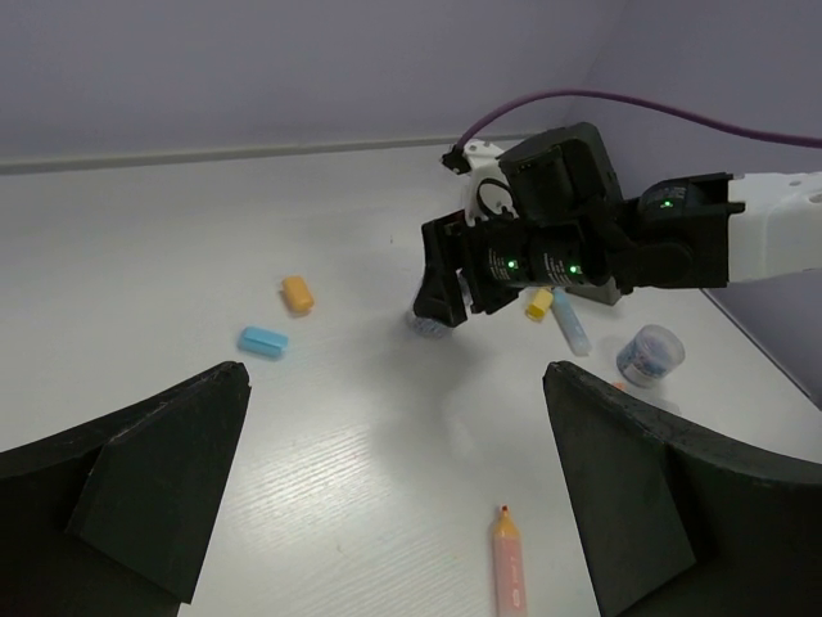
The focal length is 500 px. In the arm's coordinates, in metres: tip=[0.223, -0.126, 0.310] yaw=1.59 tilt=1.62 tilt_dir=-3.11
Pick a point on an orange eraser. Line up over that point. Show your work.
Orange eraser: pixel (296, 289)
Spot straight below the gripper: (298, 601)
Offset right in the picture ≈ -0.047 m
Offset up in the picture ≈ 0.287 m
Picture right, in the arm's axes = (cos(yaw), sin(yaw)) = (cos(1.59), sin(1.59)) = (-0.019, 1.000)
Picture up, in the arm's axes = (-sin(yaw), cos(yaw)) = (-1.000, -0.019)
Move = offset right × picture right + offset up × picture up = -0.047 × (-0.019, 1.000) + 0.287 × (-1.000, -0.019) = (-0.286, -0.052) m
New position = tip + move = (0.223, -0.126) + (-0.286, -0.052) = (-0.063, -0.178) m
Distance to move = √((-0.286)² + (-0.052)²) = 0.291 m
Already lined up (within 0.02 m)? 0.291 ≥ 0.02, so no
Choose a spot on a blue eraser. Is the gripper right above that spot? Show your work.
Blue eraser: pixel (263, 341)
Spot straight below the gripper: (298, 601)
Offset right in the picture ≈ -0.067 m
Offset up in the picture ≈ 0.215 m
Picture right, in the arm's axes = (cos(yaw), sin(yaw)) = (cos(1.59), sin(1.59)) = (-0.019, 1.000)
Picture up, in the arm's axes = (-sin(yaw), cos(yaw)) = (-1.000, -0.019)
Move = offset right × picture right + offset up × picture up = -0.067 × (-0.019, 1.000) + 0.215 × (-1.000, -0.019) = (-0.214, -0.071) m
New position = tip + move = (0.223, -0.126) + (-0.214, -0.071) = (0.009, -0.197) m
Distance to move = √((-0.214)² + (-0.071)²) = 0.225 m
Lined up (within 0.02 m)? 0.225 ≥ 0.02, so no
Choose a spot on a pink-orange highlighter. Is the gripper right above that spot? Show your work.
Pink-orange highlighter: pixel (509, 575)
Spot straight below the gripper: (298, 601)
Offset right in the picture ≈ 0.167 m
Offset up in the picture ≈ 0.027 m
Picture right, in the arm's axes = (cos(yaw), sin(yaw)) = (cos(1.59), sin(1.59)) = (-0.019, 1.000)
Picture up, in the arm's axes = (-sin(yaw), cos(yaw)) = (-1.000, -0.019)
Move = offset right × picture right + offset up × picture up = 0.167 × (-0.019, 1.000) + 0.027 × (-1.000, -0.019) = (-0.030, 0.166) m
New position = tip + move = (0.223, -0.126) + (-0.030, 0.166) = (0.193, 0.040) m
Distance to move = √((-0.030)² + 0.166²) = 0.169 m
Lined up (within 0.02 m)? 0.169 ≥ 0.02, so no
